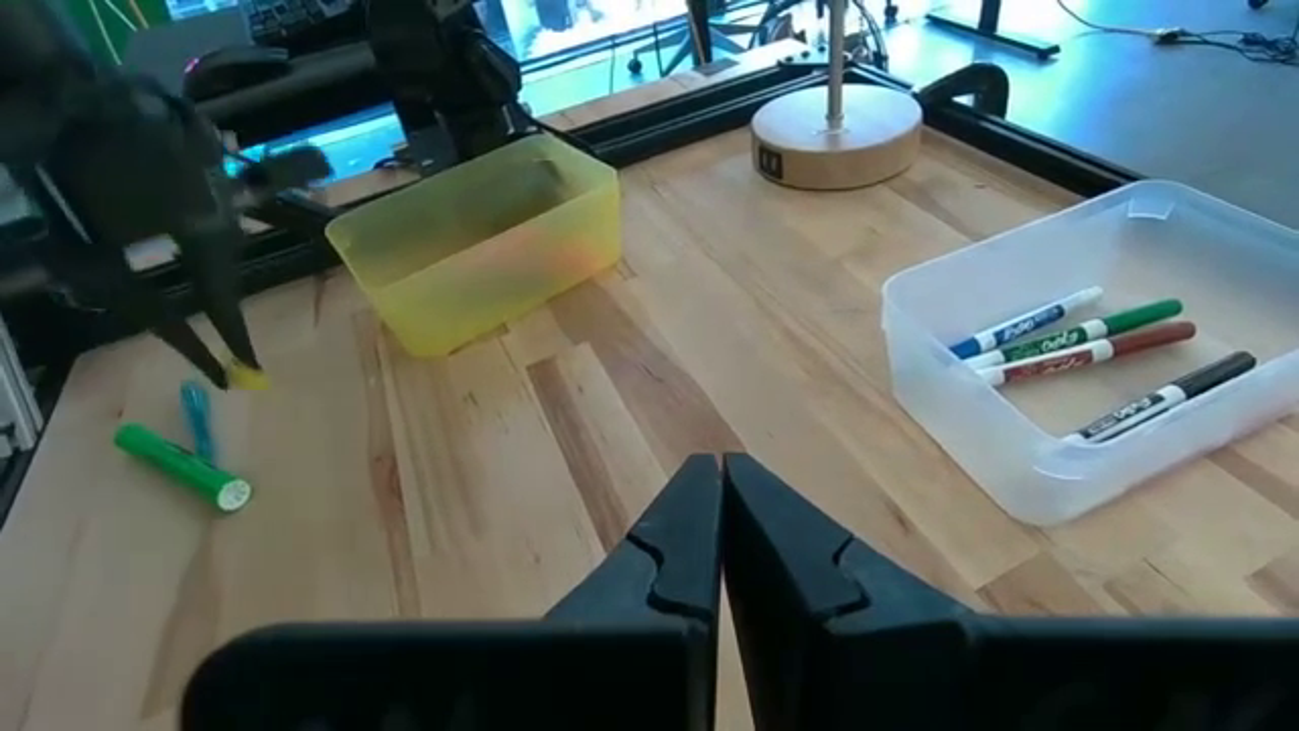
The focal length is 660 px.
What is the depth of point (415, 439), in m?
0.388
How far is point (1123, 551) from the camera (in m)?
0.273
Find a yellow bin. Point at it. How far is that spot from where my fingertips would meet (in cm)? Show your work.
Where the fingertips would meet: pixel (727, 477), depth ≈ 10.9 cm
Yellow bin: pixel (443, 224), depth ≈ 51.9 cm
Forward = object depth − fingertip depth = 51.9 − 10.9 = 41.0 cm
Right of the fingertips ≈ -18.5 cm
Down from the fingertips ≈ -13.0 cm
Total distance = √(forward² + right² + down²) = √(41.0² + (-18.5)² + (-13.0)²) = 46.8 cm
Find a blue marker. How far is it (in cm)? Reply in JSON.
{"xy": [985, 342], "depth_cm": 35.9}
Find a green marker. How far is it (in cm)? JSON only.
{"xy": [1133, 317], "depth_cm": 35.3}
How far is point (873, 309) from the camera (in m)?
0.411
